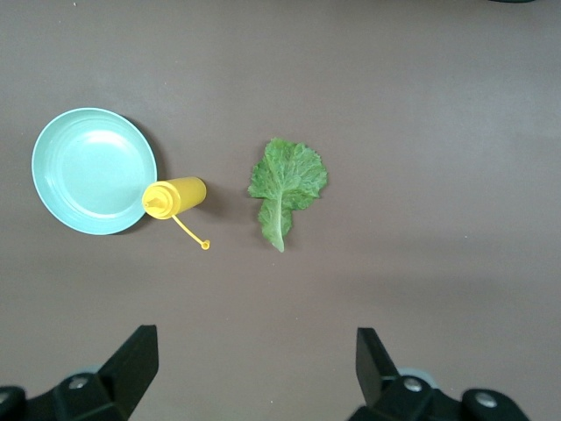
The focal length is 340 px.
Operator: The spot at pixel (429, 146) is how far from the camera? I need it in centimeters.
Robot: 53.3
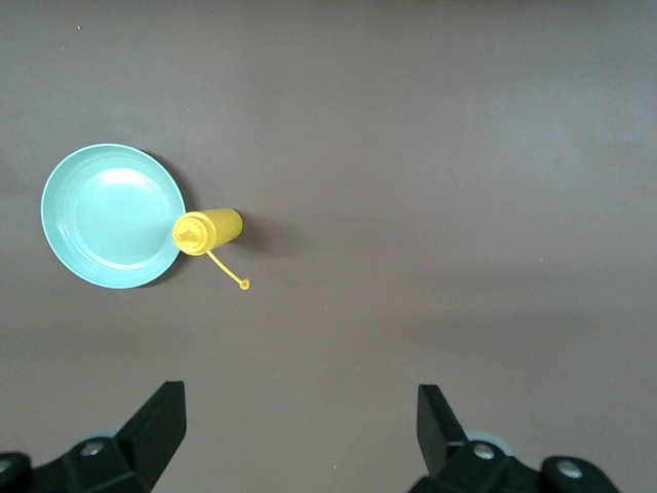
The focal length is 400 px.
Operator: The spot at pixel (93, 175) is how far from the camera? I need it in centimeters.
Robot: 54.7
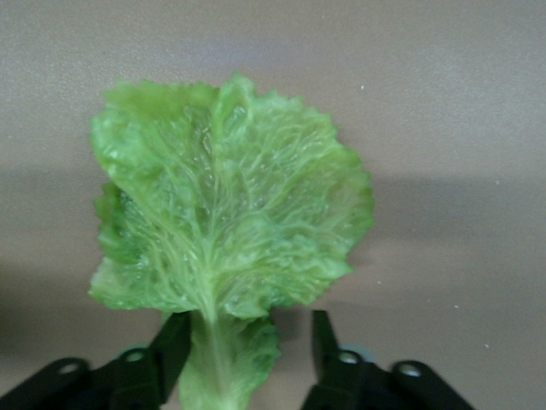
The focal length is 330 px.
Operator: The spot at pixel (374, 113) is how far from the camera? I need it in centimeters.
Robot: 14.6
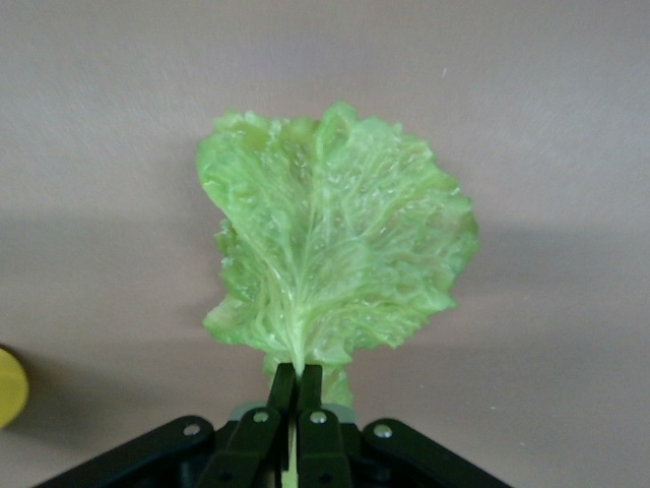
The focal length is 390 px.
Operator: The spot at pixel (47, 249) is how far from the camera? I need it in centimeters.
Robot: 19.5
